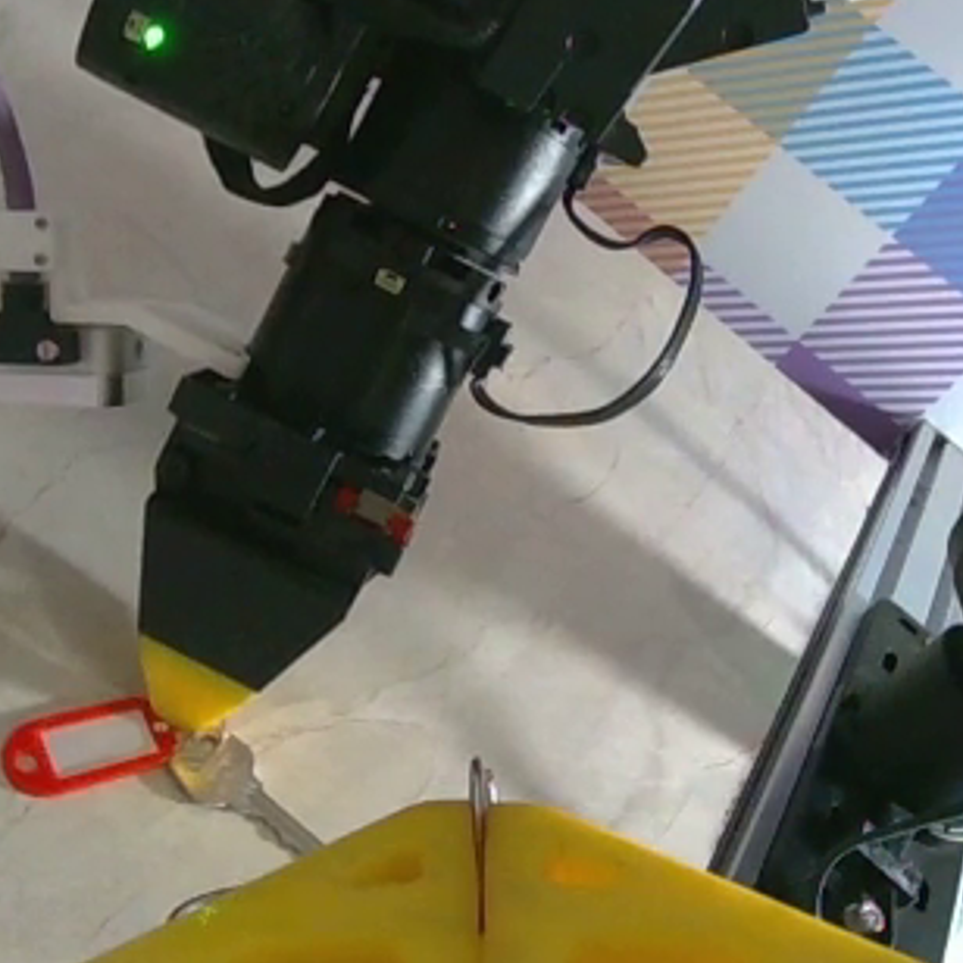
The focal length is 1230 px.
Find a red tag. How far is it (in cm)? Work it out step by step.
Position in the image: (82, 748)
Endpoints: (5, 769), (165, 723)
Size in the image = sqrt((165 - 5)^2 + (769 - 723)^2) = 166 px
Physical size ≈ 4.5 cm
Depth = focal length * physical size / size in the image = 1230 * 4.5 / 166 = 33.3 cm
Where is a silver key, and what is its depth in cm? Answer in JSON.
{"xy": [214, 764], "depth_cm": 34.7}
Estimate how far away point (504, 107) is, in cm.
28.3
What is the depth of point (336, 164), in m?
0.30
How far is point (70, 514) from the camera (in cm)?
38.5
